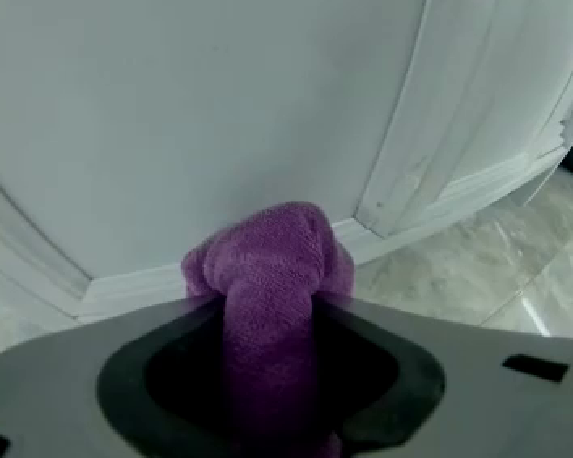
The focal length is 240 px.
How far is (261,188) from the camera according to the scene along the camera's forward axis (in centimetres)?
12.3

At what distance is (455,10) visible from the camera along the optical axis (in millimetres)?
69

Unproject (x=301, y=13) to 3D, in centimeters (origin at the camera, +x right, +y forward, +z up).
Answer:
(0.6, 5.8, 6.7)

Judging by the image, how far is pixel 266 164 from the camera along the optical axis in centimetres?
11.0

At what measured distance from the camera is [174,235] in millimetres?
132

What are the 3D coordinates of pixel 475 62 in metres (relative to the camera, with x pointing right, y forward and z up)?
(0.106, 0.095, 0.084)

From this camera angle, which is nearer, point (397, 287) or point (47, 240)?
point (47, 240)

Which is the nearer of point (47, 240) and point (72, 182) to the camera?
point (72, 182)

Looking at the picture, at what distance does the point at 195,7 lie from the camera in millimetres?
47

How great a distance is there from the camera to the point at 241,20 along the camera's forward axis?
0.181 feet

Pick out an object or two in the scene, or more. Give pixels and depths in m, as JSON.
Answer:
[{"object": "purple cloth", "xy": [271, 254], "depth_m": 0.087}, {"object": "white cabinet door", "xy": [170, 5], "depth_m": 0.045}]

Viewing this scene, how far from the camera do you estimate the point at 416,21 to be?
71 millimetres

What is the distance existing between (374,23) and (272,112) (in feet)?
0.17

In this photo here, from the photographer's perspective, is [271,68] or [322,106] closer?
[271,68]

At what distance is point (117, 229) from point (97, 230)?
1.1cm

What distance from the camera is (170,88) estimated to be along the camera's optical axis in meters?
0.07

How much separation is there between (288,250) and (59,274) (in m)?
0.14

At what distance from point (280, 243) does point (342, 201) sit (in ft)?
0.27
